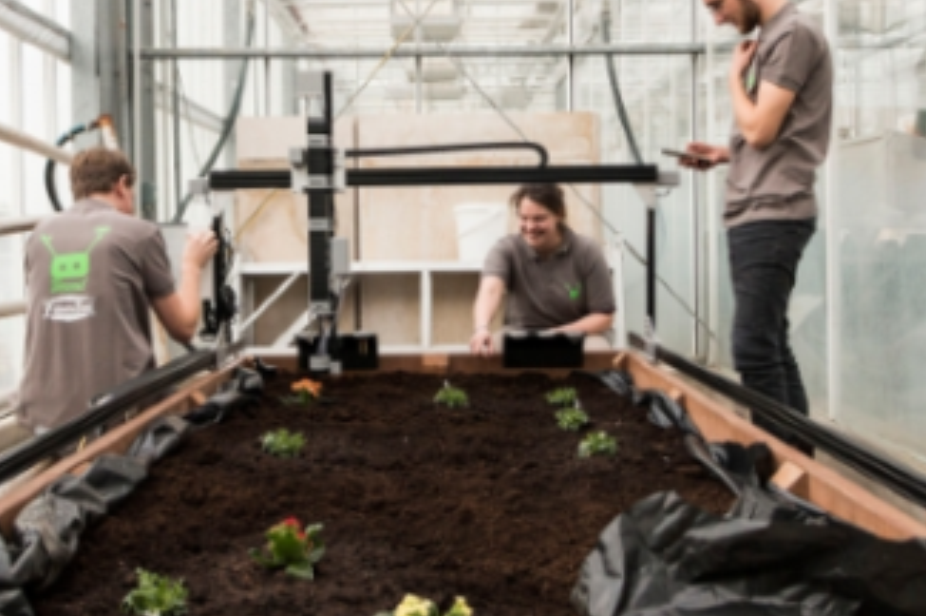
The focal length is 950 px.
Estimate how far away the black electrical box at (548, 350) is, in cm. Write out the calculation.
Opposite edges: (502, 350), (583, 350)
True size ≈ 26.4 cm
Size in pixels = 583 - 502 = 81 px
Depth = focal length * true size / size in pixels = 950 * 26.4 / 81 = 309.6 cm
